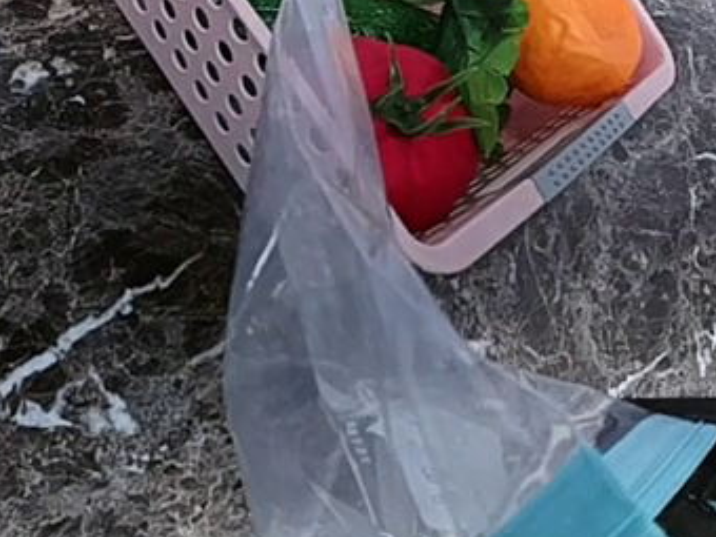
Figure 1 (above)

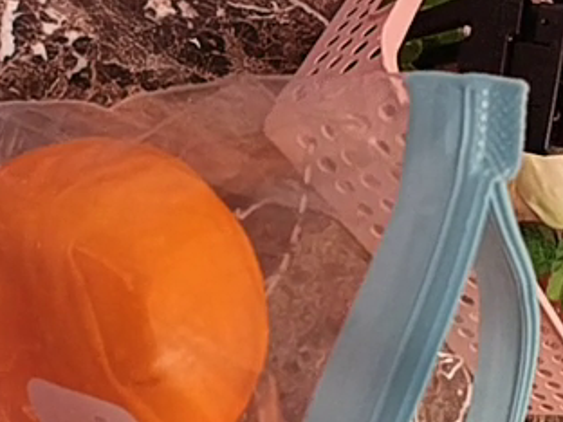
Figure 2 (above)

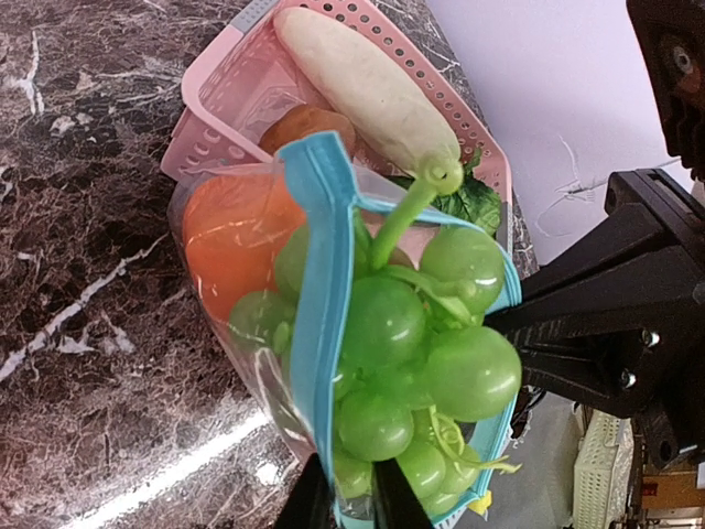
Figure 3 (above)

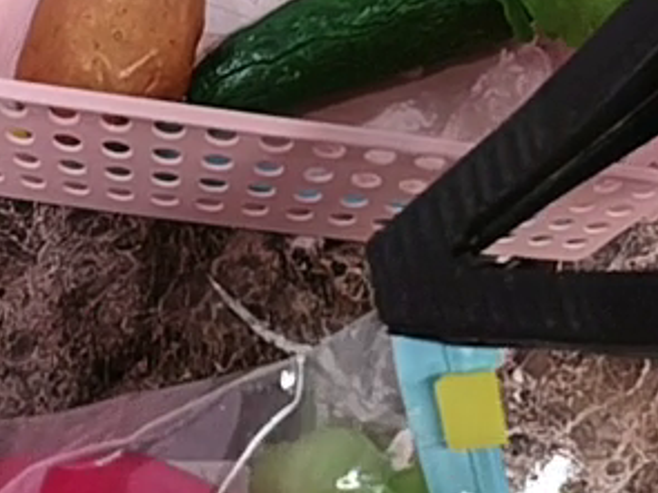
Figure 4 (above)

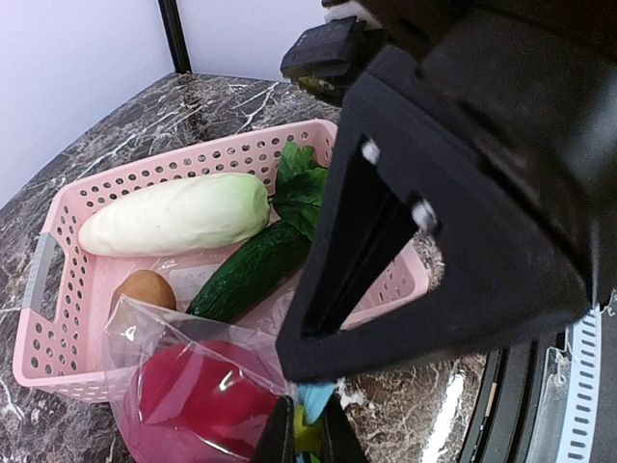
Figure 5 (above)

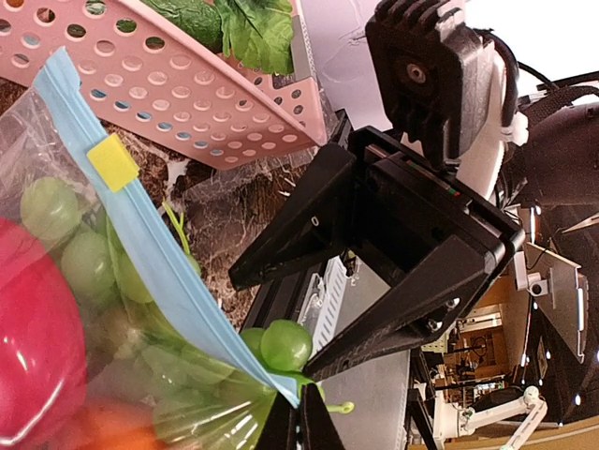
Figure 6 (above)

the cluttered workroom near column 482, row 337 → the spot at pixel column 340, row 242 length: 453 centimeters.
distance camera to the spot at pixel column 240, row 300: 23 centimeters.
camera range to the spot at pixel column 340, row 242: 18 centimeters.
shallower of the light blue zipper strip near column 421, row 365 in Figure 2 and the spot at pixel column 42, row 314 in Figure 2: The light blue zipper strip near column 421, row 365 in Figure 2.
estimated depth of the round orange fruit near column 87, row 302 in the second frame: 10 centimeters.
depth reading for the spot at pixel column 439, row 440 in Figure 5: 19 centimeters.
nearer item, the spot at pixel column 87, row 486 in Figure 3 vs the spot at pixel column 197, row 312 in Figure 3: The spot at pixel column 87, row 486 in Figure 3.
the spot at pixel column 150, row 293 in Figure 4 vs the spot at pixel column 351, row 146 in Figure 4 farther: The spot at pixel column 150, row 293 in Figure 4.
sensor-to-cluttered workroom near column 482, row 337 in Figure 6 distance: 361 centimeters.
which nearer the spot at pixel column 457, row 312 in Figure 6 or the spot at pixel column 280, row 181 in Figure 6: The spot at pixel column 457, row 312 in Figure 6.
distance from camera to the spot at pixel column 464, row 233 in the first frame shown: 23 centimeters.
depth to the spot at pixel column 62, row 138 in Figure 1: 26 centimeters.
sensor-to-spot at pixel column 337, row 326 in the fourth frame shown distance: 27 centimeters.
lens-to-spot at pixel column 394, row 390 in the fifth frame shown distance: 22 centimeters.
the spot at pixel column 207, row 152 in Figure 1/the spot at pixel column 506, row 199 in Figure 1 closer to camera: The spot at pixel column 506, row 199 in Figure 1.
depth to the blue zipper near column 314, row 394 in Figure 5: 8 centimeters.
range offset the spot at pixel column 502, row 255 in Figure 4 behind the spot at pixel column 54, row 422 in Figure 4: 6 centimeters.
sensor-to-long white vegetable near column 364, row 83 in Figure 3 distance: 26 centimeters.
